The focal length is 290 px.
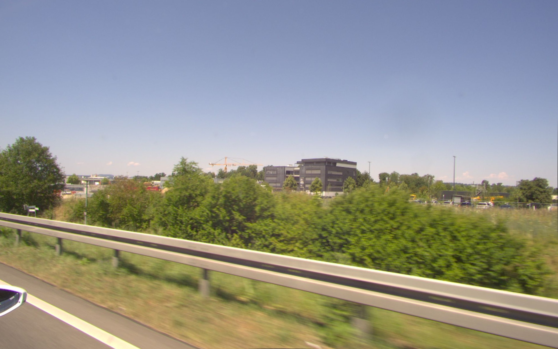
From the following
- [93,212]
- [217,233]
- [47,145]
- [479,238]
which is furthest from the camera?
[47,145]

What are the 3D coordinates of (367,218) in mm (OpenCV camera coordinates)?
(4086, 1707, 13235)

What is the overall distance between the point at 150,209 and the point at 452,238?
20.5 metres

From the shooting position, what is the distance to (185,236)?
62.5ft

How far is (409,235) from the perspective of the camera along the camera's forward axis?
12.0 m

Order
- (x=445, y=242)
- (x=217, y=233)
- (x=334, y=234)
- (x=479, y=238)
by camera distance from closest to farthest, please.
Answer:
(x=479, y=238), (x=445, y=242), (x=334, y=234), (x=217, y=233)

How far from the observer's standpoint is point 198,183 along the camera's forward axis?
2122 cm

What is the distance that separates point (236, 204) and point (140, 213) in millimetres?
11257

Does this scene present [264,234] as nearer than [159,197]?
Yes

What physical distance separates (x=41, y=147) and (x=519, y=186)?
90.7 m

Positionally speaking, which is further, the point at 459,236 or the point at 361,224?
the point at 361,224

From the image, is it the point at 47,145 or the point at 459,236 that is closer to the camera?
the point at 459,236

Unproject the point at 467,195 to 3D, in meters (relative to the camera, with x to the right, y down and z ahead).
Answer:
(52.36, 4.10, 79.48)

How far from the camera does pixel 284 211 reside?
15525 millimetres

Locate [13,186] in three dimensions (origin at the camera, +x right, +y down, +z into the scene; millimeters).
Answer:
(-27046, 659, 29010)

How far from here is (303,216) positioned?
1517 centimetres

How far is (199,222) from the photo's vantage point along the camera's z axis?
19.6 metres

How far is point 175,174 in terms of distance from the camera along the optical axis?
2111cm

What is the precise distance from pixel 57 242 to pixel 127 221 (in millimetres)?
19304

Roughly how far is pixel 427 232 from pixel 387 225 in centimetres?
161

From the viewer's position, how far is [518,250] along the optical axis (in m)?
10.3

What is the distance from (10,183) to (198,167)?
79.5ft

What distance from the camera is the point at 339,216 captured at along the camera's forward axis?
1365 cm
